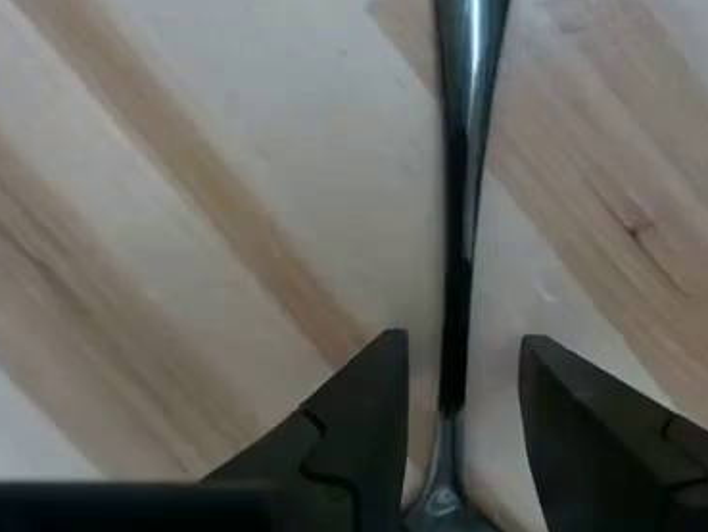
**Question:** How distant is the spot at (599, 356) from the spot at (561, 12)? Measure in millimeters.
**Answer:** 60 millimeters.

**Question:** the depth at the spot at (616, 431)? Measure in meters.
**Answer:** 0.067 meters.

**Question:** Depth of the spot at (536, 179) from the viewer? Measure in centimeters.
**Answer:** 10.6 centimeters.

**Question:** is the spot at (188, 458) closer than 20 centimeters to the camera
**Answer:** Yes.

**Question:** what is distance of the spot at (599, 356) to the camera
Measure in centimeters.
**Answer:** 11.0 centimeters.

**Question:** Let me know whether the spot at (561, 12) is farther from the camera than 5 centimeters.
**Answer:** Yes.

